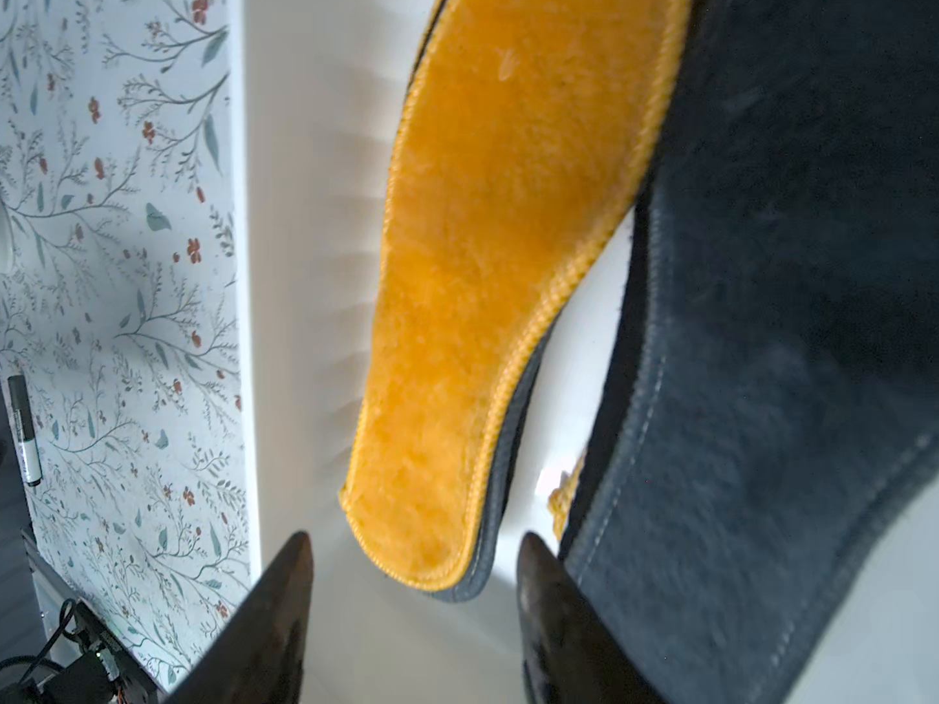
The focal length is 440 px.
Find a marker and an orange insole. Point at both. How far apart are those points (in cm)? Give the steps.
Marker: pixel (24, 431), depth ≈ 54.5 cm
Orange insole: pixel (501, 231), depth ≈ 12.9 cm
Offset across the image ≈ 54.3 cm
Depth offset = 54.5 - 12.9 = 41.6 cm
Total distance = √(offset across the image² + depth offset²) = √(54.3² + 41.6²) = 68.4 cm
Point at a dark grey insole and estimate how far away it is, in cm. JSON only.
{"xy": [824, 265], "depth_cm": 9.4}
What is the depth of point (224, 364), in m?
0.294
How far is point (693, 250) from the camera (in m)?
0.108
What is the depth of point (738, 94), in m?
0.098
